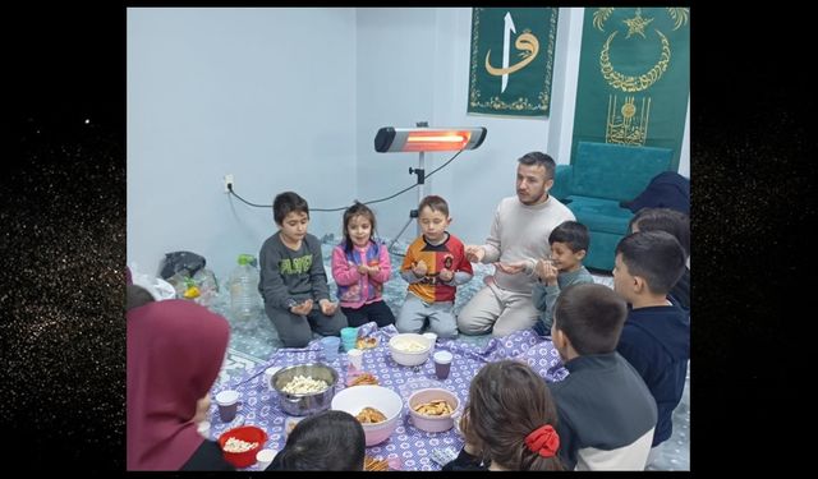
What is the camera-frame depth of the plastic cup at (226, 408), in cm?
151.5
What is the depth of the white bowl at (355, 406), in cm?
150.6
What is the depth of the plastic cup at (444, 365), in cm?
173.7
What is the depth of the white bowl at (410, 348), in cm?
182.3
